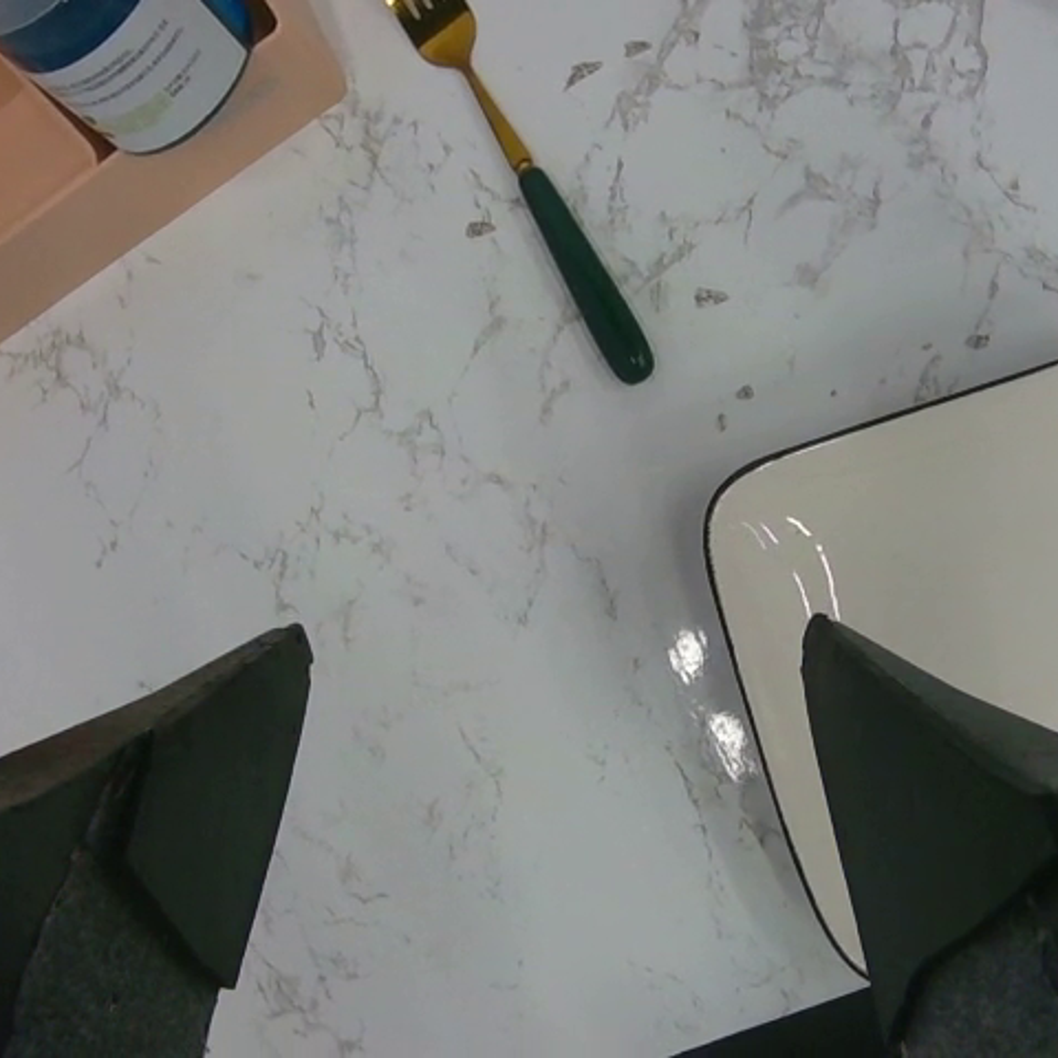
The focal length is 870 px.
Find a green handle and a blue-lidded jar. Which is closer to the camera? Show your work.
Green handle: pixel (616, 329), depth ~ 27.8 cm
Blue-lidded jar: pixel (144, 67), depth ~ 25.3 cm
Depths: 25.3 < 27.8
Answer: blue-lidded jar
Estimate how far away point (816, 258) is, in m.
0.273
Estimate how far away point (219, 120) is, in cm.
29.9
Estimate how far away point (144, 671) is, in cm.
33.8
